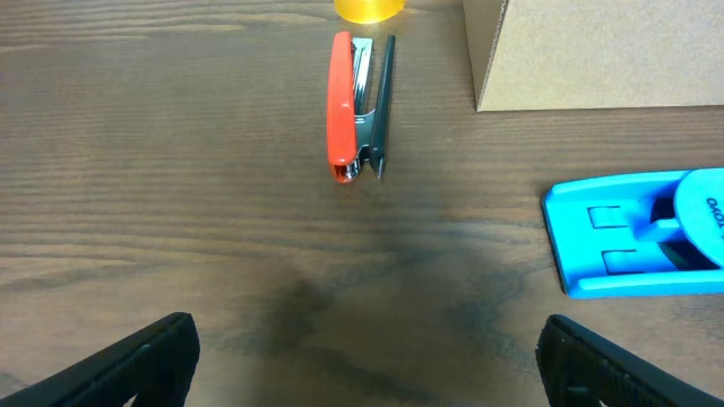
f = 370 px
Query: Guess how far the point at (27, 183) is from the lens. Measure in mm. Number only.
Result: 222
Query: Who's farther from the camera here, the point at (182, 166) or the point at (536, 270)?
Result: point at (182, 166)
Query: How far is the point at (361, 383) from me, looking through this camera (mm)? Number only.
Result: 159
Query: What is the depth value of the point at (106, 93) (mm)? Number only.
Result: 252
